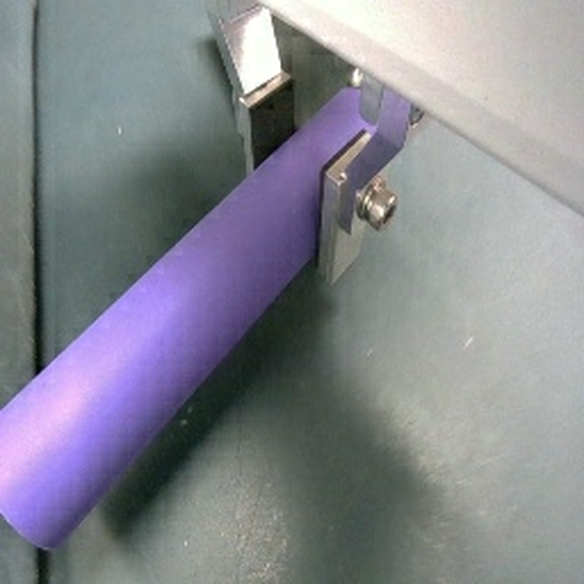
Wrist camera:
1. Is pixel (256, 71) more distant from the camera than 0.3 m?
no
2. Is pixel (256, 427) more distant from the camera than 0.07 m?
yes
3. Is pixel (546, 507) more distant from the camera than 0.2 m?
no
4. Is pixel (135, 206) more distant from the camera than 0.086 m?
yes
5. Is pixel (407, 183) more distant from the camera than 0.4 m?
no
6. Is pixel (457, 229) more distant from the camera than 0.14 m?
yes
